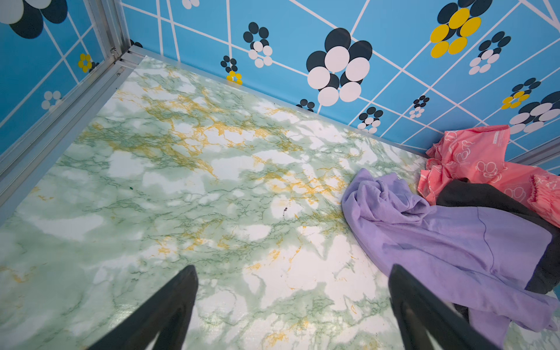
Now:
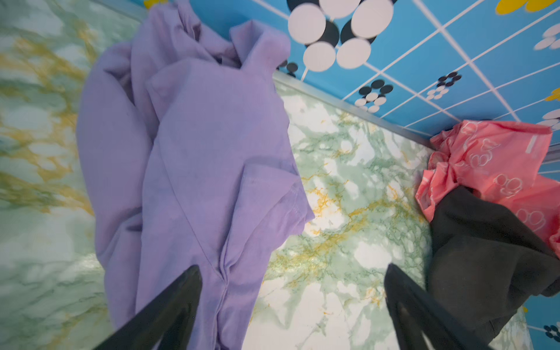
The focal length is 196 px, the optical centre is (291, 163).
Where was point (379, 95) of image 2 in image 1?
[374, 119]
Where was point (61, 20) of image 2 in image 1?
[194, 86]
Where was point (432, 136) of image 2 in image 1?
[427, 150]
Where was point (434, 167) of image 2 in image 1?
[430, 168]
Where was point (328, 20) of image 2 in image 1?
[331, 73]
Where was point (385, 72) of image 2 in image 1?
[374, 101]
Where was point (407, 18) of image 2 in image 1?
[379, 67]
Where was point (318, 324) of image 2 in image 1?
[347, 263]
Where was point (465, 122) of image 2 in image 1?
[446, 132]
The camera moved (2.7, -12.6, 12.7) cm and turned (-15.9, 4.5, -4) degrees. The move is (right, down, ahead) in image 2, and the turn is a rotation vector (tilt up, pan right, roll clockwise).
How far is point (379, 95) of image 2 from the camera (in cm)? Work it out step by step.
Same point in image 1: (374, 119)
Lens distortion: small
Corrected for the turn = (374, 119) rotated by (15.9, -4.5, 4) degrees = (369, 65)
Disparity in y = 65 - 95 = -30 px
Pixels from centre = 65 - 163 = -98 px
Depth = (focal length × move down - pixels from centre × move ahead) / disparity = (196 × (-12.6) - (-98) × 12.7) / (-30) = (-2469.6 - (-1244.6)) / (-30) = -1225 / (-30) = 40.8 cm
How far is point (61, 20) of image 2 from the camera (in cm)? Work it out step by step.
Same point in image 1: (194, 86)
Lens distortion: small, but non-square pixels can throw off triangulation
Depth by eye ≈ 20.7 cm
